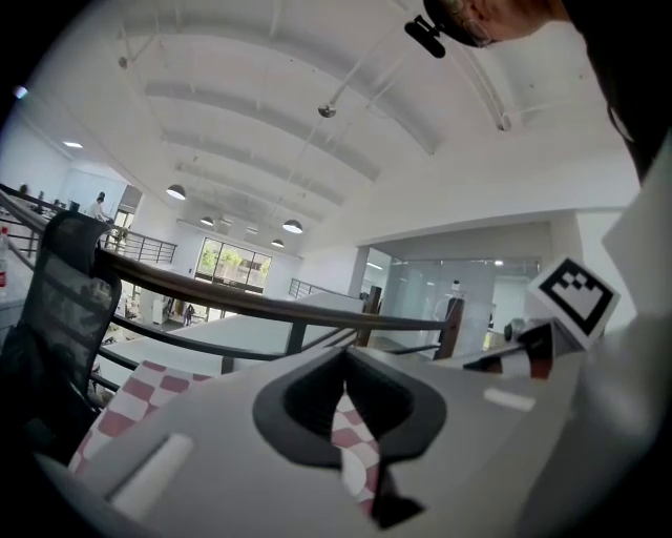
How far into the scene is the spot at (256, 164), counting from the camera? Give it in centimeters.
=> 319.1 cm.
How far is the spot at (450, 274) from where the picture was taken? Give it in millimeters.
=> 3355 mm.
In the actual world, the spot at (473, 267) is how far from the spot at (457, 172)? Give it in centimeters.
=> 230.9 cm.
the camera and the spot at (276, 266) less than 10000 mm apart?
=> Yes.
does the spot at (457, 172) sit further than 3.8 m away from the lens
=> No.
